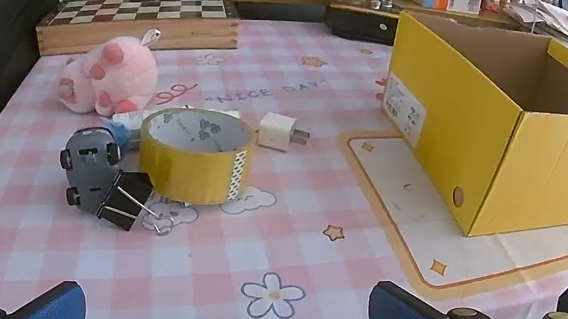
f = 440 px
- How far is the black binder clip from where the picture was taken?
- 12.0 in.
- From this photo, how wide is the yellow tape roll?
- About 3.3 in.
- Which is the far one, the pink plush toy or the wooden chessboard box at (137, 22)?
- It's the wooden chessboard box.
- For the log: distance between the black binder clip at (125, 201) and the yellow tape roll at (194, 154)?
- They're about 2.3 in apart.
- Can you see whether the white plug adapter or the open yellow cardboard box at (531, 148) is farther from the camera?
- The white plug adapter lies farther out.
